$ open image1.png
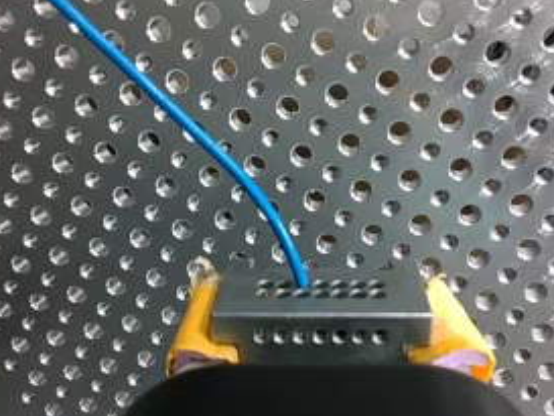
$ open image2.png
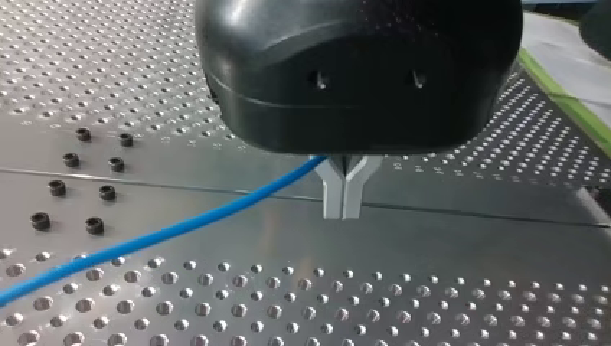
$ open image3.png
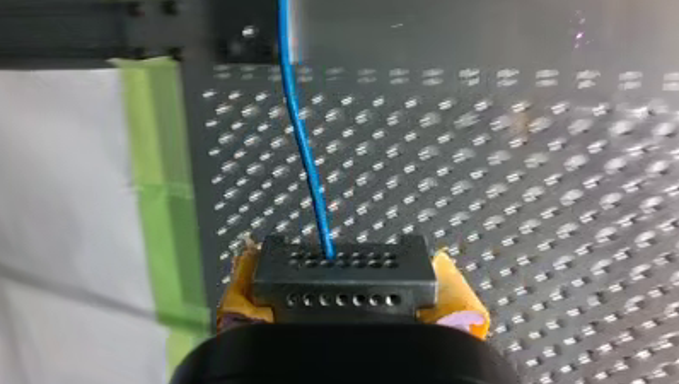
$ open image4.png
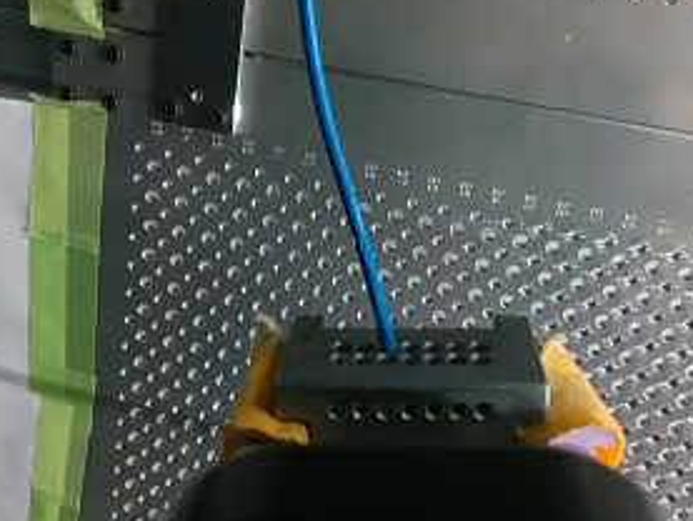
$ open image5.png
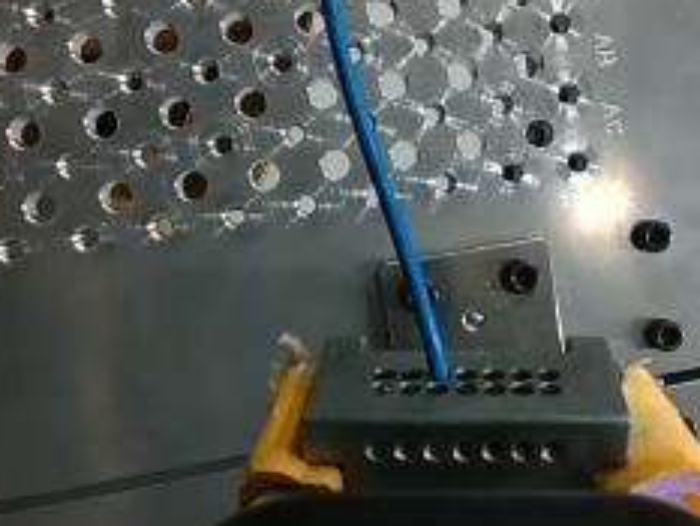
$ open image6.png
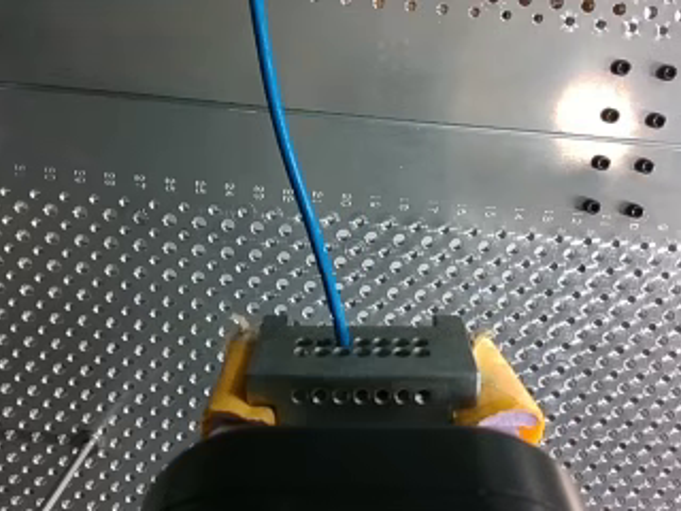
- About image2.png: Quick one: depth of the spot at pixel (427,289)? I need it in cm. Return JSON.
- {"estimate_cm": 28.9}
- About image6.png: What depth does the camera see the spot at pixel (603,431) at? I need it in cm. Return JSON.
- {"estimate_cm": 48.7}
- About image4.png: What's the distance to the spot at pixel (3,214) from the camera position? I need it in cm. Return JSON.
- {"estimate_cm": 53.2}
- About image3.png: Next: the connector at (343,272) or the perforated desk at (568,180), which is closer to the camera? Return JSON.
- {"estimate": "connector"}
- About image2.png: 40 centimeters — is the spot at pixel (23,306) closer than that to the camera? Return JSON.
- {"estimate": true}
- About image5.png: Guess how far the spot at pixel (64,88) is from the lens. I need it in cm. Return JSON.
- {"estimate_cm": 25.3}
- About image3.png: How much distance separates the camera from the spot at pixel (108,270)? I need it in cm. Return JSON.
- {"estimate_cm": 43.1}
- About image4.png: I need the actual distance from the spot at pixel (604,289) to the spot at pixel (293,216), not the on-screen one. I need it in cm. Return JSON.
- {"estimate_cm": 20.0}
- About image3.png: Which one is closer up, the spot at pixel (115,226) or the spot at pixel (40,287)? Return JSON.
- {"estimate": "spot at pixel (115,226)"}
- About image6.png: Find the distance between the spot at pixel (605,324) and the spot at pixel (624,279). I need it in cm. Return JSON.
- {"estimate_cm": 3.5}
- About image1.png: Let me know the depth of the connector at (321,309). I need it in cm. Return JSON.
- {"estimate_cm": 11.0}
